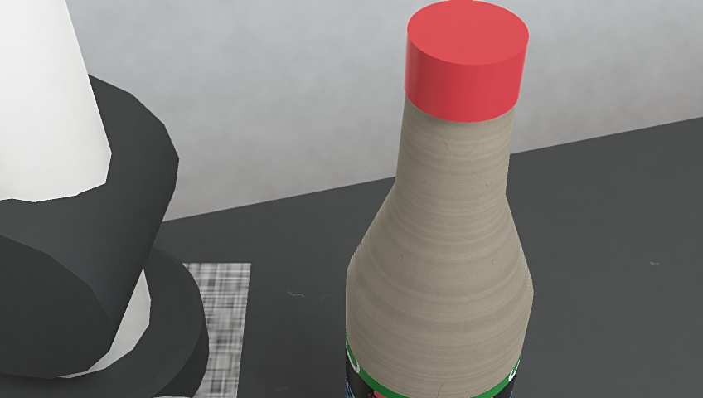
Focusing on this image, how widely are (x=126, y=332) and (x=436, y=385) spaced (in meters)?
0.165

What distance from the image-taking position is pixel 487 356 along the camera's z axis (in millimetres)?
256

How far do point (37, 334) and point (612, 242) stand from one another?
1.015ft

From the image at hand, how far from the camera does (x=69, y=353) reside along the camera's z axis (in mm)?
330

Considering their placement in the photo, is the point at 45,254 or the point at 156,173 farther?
the point at 156,173

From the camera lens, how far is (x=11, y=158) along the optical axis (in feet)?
0.942

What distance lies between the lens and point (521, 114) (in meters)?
0.965

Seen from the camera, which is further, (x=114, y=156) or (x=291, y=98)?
(x=291, y=98)

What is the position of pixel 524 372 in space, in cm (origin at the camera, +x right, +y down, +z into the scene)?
(8.4, 8.5, 41.4)

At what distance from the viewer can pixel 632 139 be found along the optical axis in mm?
546

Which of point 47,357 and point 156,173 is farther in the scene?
point 156,173

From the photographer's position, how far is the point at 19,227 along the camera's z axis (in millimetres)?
292

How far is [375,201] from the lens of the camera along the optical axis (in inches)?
19.79

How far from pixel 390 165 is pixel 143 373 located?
0.615m

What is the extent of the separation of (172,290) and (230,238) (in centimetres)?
8.0

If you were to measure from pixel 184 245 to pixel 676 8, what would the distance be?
0.675 m

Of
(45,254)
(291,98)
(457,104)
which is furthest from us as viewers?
(291,98)

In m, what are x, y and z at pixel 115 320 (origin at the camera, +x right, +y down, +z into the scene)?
(-0.089, 0.046, 0.321)

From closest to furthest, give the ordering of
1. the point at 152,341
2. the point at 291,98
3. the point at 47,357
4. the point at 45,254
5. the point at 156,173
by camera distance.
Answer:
the point at 45,254 < the point at 47,357 < the point at 156,173 < the point at 152,341 < the point at 291,98

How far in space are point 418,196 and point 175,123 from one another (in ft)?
2.092

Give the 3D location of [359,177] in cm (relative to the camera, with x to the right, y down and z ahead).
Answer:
(0.9, -2.4, 95.7)

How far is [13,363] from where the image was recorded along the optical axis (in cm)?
33.9

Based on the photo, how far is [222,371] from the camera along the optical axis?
0.413 m
